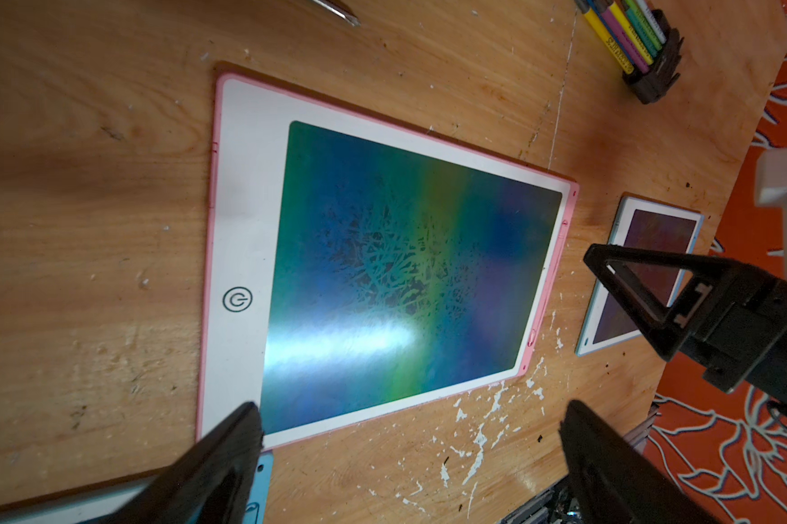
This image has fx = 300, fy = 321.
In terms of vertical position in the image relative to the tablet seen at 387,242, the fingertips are further down.
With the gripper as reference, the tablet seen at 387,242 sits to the left.
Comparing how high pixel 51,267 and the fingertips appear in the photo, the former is higher.
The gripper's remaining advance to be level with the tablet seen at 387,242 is 10.8 cm.
